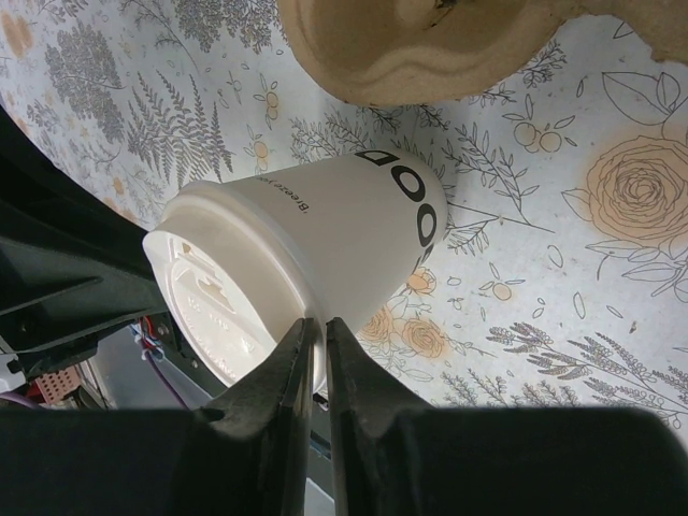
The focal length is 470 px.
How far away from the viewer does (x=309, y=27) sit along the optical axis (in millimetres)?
178

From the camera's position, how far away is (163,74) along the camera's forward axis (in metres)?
0.339

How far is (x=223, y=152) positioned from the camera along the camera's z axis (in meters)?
0.330

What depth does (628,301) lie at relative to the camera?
0.639 ft

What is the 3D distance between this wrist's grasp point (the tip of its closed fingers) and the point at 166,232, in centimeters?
5.8

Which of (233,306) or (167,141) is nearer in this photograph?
(233,306)

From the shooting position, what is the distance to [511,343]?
0.789 ft

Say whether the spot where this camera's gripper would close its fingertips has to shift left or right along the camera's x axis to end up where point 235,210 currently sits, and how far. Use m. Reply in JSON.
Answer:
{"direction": "left", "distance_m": 0.026}

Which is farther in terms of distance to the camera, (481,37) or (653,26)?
(481,37)

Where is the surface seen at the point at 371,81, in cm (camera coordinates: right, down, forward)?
(1.0, -6.4, 17.0)

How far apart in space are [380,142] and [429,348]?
0.125 metres

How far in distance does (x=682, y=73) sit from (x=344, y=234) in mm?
121

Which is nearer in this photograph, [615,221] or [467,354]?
[615,221]

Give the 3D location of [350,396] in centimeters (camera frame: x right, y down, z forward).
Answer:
(0.1, 2.4, 8.2)

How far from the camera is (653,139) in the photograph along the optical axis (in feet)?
0.546

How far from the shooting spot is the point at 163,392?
656 mm

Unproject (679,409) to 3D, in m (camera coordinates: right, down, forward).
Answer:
(0.141, 0.063, 0.199)

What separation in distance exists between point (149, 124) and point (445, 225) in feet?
0.904

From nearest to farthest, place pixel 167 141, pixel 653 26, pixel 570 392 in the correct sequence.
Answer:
pixel 653 26, pixel 570 392, pixel 167 141

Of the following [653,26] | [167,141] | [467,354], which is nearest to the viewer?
[653,26]

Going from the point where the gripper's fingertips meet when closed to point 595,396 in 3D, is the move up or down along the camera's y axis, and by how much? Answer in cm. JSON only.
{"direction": "down", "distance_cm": 4.5}

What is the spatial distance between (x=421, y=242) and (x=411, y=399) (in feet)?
0.434

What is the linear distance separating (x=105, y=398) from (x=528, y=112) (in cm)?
99.9

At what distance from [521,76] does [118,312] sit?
198mm

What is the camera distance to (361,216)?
17.6 centimetres

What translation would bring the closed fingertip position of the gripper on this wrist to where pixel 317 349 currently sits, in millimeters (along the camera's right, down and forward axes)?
(-1, 9, -4)

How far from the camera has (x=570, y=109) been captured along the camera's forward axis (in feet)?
0.587
